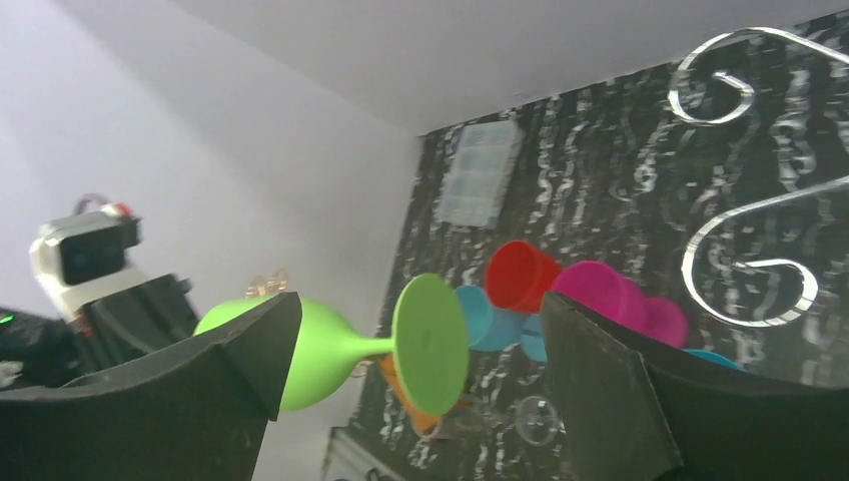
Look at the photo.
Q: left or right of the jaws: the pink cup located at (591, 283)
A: Right, that's it.
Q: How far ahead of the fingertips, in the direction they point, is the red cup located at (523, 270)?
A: It's 0.252 m.
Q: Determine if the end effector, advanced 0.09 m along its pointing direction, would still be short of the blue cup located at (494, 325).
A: Yes
